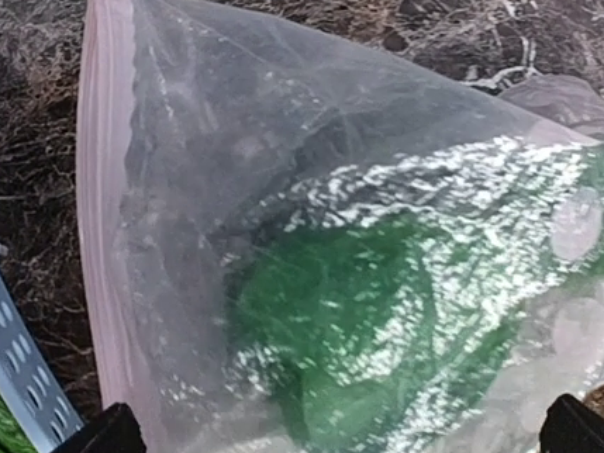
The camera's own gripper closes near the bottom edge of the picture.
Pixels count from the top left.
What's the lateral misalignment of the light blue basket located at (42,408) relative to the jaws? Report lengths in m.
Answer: left by 0.102
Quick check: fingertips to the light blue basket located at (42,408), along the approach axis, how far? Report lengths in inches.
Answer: 1.0
